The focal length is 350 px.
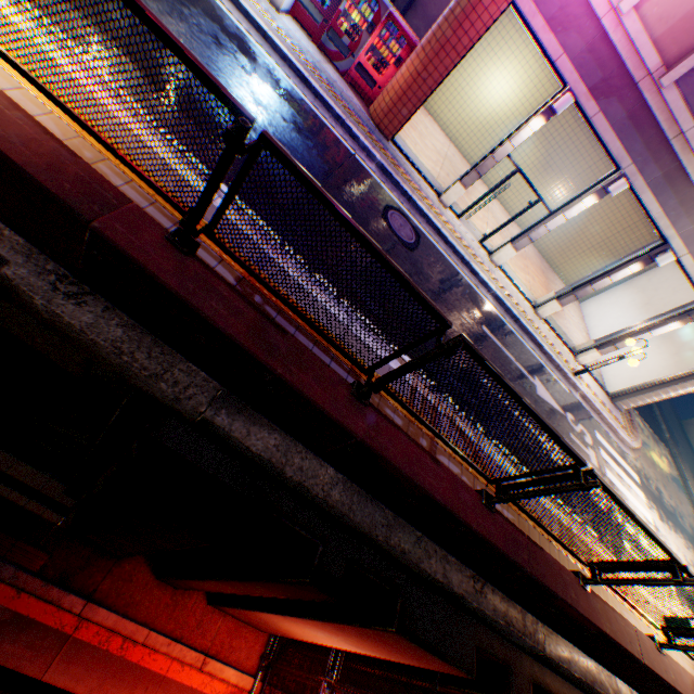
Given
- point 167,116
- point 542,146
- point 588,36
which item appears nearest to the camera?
point 167,116

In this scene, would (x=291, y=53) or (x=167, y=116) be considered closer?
(x=167, y=116)

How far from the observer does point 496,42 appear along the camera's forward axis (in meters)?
14.3

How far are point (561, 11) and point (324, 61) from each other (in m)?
6.27

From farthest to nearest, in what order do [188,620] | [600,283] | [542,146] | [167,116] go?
[542,146], [600,283], [188,620], [167,116]

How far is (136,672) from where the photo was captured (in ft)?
22.2

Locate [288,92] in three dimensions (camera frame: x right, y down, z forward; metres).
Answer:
(-1.44, -6.31, 8.61)

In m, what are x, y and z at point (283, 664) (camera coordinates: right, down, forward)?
(-1.43, 7.15, 7.82)

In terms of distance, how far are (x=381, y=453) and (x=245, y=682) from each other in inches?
317

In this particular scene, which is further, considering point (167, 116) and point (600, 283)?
point (600, 283)

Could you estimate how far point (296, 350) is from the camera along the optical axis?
3.50 metres

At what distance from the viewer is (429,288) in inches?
352

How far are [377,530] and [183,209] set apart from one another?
402 centimetres

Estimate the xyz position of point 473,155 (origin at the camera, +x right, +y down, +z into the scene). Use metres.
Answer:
(6.21, -9.40, 17.05)

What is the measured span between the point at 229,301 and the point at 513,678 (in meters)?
6.48

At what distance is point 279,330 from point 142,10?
7.99 feet

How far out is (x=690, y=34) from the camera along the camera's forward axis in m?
7.87

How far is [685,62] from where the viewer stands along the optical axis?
7.95 metres

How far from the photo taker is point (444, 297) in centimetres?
925

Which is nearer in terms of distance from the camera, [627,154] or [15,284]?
[15,284]

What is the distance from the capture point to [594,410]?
530 inches

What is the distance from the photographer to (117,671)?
6.62 meters

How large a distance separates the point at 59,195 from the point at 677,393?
63.0ft
